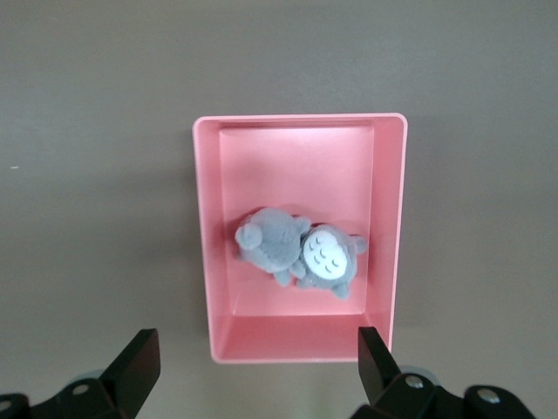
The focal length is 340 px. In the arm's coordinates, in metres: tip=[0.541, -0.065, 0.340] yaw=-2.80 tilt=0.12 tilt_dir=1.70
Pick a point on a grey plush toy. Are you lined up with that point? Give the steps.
Grey plush toy: pixel (268, 236)
Spot straight below the gripper: (277, 197)
Offset right in the image: about -0.011 m
Offset up in the image: about -0.037 m
Image right, in the arm's axes = (cos(yaw), sin(yaw)) = (cos(-2.80), sin(-2.80)) = (-0.942, -0.335)
Image up, in the arm's axes = (-sin(yaw), cos(yaw)) = (0.335, -0.942)
Move = offset right * image right + offset up * image up = -0.011 * (-0.942, -0.335) + (-0.037) * (0.335, -0.942) = (-0.002, 0.039) m
New position = tip + move = (0.541, -0.065) + (-0.002, 0.039) = (0.539, -0.026) m
Distance to move = sqrt((-0.002)^2 + 0.039^2) = 0.039 m
Lined up (within 0.02 m)? 0.039 >= 0.02, so no
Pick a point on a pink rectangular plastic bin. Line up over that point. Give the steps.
Pink rectangular plastic bin: pixel (330, 169)
Spot straight below the gripper: (277, 197)
Offset right in the image: about 0.076 m
Offset up in the image: about 0.040 m
Image right, in the arm's axes = (cos(yaw), sin(yaw)) = (cos(-2.80), sin(-2.80)) = (-0.942, -0.335)
Image up, in the arm's axes = (-sin(yaw), cos(yaw)) = (0.335, -0.942)
Move = offset right * image right + offset up * image up = 0.076 * (-0.942, -0.335) + 0.040 * (0.335, -0.942) = (-0.058, -0.063) m
New position = tip + move = (0.541, -0.065) + (-0.058, -0.063) = (0.483, -0.128) m
Distance to move = sqrt((-0.058)^2 + (-0.063)^2) = 0.086 m
Already lined up (within 0.02 m)? 0.086 >= 0.02, so no
